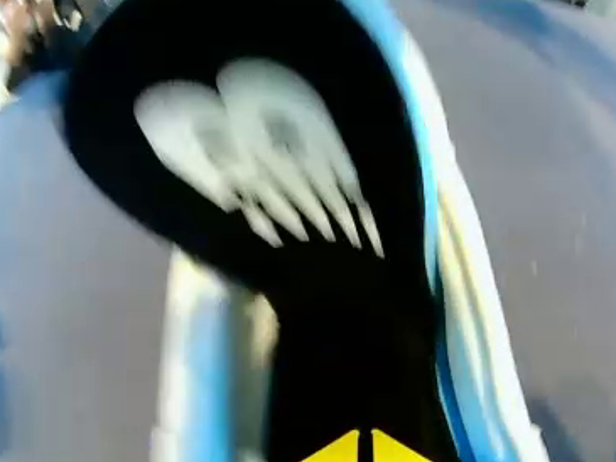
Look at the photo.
Point (527, 105) and the shoe @ (480, 322) are 208 mm apart.
Point (535, 37) and point (596, 321) are 256 mm apart.
Point (156, 419) and point (594, 285) are 243 mm apart.
Point (584, 103) and point (64, 270) are 386 mm apart.
The distance from the camera to the shoe @ (480, 322) is 68 mm.
Point (596, 321) appears at a camera distance of 139 mm.
Between point (535, 37) and point (527, 105), the one that lies farther from the camera is point (535, 37).
